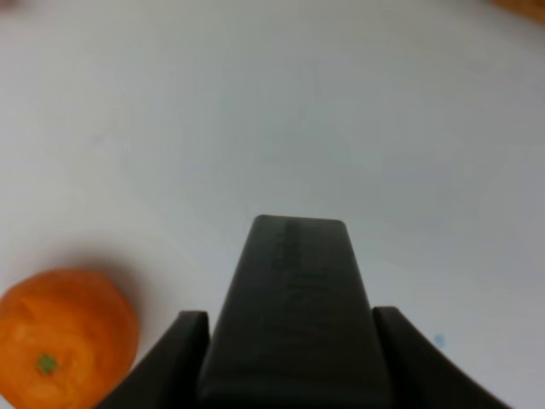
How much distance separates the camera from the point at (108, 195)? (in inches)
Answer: Approximately 10.6 in.
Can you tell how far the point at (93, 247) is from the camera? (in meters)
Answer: Approximately 0.274 m.
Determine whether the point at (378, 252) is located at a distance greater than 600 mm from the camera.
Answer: No.
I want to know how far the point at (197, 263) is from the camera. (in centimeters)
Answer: Approximately 27.7 cm.
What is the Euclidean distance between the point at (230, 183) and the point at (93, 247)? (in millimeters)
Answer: Approximately 80 mm.
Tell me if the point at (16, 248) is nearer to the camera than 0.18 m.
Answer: No.
